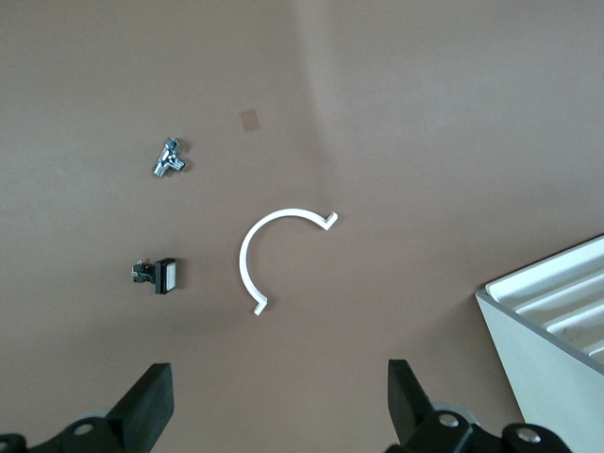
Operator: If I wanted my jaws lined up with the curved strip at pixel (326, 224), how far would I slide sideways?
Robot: right 1.6 inches
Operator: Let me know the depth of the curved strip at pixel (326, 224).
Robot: roughly 22.1 inches
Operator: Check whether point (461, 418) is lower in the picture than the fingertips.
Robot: yes
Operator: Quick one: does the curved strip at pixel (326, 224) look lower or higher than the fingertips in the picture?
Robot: higher
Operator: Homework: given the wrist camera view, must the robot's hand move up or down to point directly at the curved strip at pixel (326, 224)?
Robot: up
